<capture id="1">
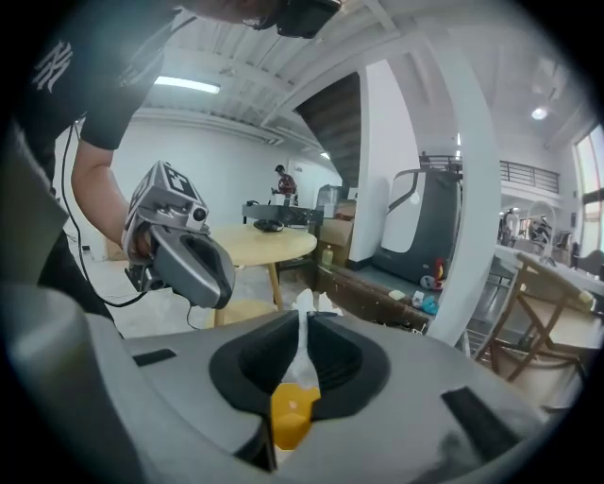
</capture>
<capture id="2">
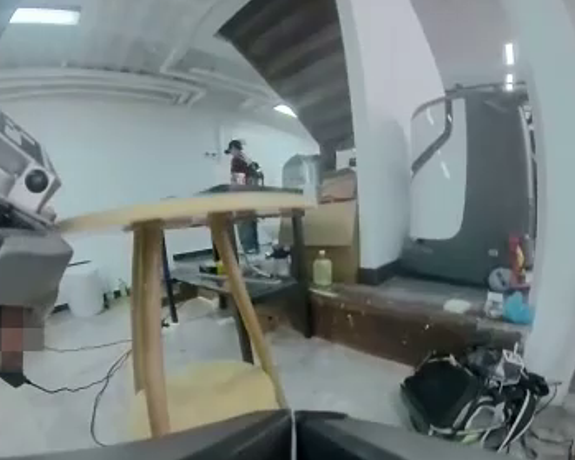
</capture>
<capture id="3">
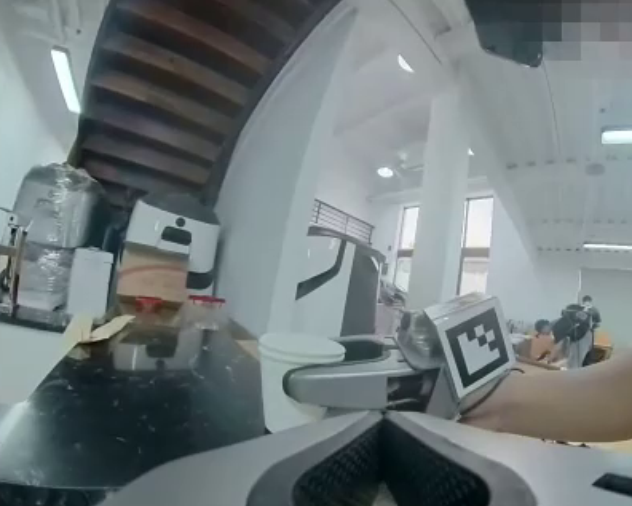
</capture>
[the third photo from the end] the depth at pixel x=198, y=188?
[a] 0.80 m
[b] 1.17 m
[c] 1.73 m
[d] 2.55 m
[d] 2.55 m
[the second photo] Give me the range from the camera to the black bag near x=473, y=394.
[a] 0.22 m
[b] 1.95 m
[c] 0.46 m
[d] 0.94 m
[c] 0.46 m
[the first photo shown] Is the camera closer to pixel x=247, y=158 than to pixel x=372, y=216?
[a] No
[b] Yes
[a] No
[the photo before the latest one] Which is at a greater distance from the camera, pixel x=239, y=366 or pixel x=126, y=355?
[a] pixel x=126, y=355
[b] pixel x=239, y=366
[a] pixel x=126, y=355
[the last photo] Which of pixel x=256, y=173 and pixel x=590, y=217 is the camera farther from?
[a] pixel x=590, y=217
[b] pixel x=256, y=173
[a] pixel x=590, y=217
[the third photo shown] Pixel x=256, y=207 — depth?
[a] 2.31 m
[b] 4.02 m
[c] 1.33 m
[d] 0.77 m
[c] 1.33 m
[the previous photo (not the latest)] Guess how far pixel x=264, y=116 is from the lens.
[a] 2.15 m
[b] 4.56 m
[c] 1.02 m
[b] 4.56 m
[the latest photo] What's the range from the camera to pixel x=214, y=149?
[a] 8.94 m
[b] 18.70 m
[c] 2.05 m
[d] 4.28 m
[c] 2.05 m
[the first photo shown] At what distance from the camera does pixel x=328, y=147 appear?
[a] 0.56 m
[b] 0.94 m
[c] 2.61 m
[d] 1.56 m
[c] 2.61 m
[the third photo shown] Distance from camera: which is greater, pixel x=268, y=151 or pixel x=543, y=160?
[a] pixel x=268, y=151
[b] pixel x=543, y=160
[b] pixel x=543, y=160
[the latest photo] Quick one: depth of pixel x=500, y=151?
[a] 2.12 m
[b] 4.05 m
[a] 2.12 m
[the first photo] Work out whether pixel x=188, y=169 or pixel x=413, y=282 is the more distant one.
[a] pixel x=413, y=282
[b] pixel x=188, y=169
[b] pixel x=188, y=169
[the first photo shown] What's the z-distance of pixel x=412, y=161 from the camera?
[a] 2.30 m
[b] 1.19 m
[a] 2.30 m
